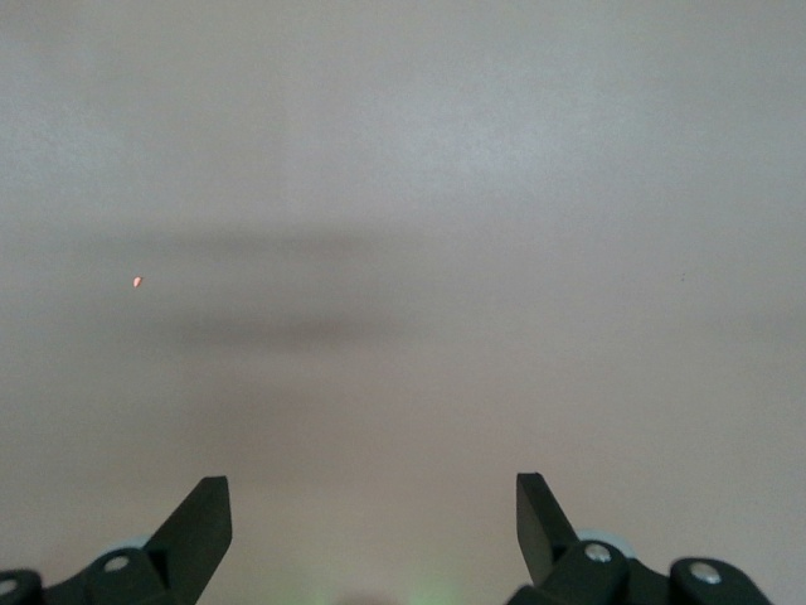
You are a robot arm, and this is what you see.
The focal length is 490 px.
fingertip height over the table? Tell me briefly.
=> The drop is 16.8 inches.
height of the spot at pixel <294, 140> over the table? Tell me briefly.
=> It's 0.0 inches up.
